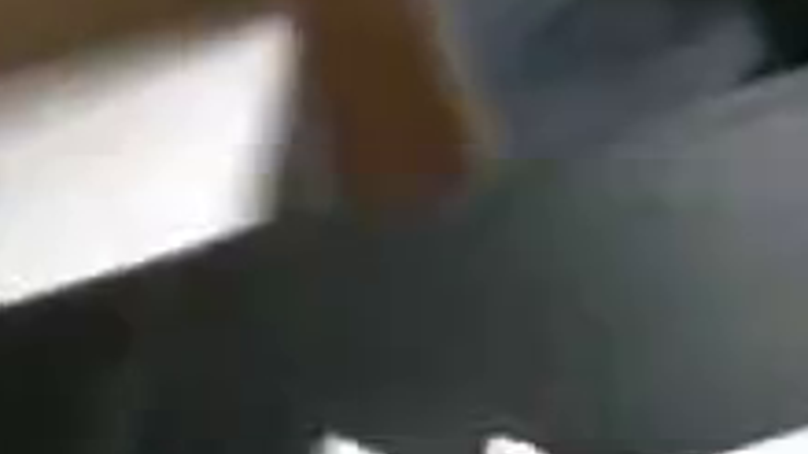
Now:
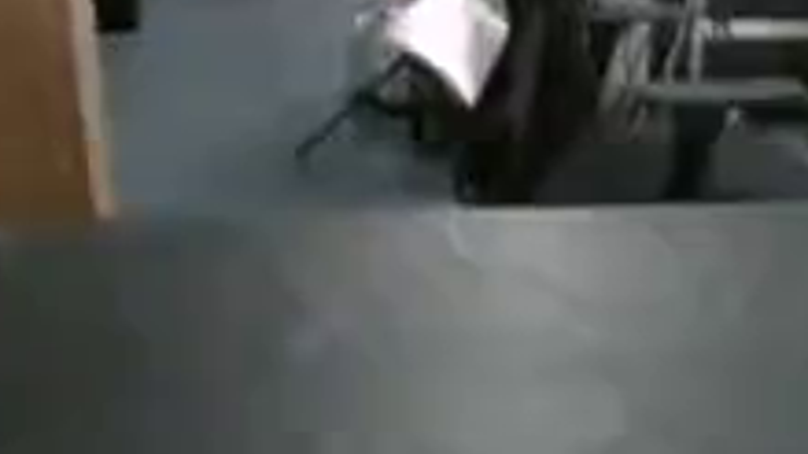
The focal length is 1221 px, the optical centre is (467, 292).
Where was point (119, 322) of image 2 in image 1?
[662, 225]
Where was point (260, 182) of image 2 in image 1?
[531, 65]
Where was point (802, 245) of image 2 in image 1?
out of view
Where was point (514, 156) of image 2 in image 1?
out of view
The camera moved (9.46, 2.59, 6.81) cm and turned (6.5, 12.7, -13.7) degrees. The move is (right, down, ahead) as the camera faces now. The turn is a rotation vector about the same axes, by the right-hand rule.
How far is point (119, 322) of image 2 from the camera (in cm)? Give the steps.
Match in image 1: (662, 225)
Lens distortion: small
Corrected for the turn = (662, 225) rotated by (-6.5, -12.7, 13.7) degrees = (386, 378)
Disparity in x = 386 - 119 = 267 px
Pixels from centre = 386 - 467 = -81 px
Depth = (focal length × move right - pixels from centre × move ahead) / disparity = (1221 × 9.46 - (-81) × 6.81) / 267 = (11550.66 - (-551.61)) / 267 = 12102.27 / 267 = 45.3 cm
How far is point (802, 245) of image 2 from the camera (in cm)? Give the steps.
Match in image 1: out of view, so can't triangulate
Estimated depth ≈ 53.6 cm
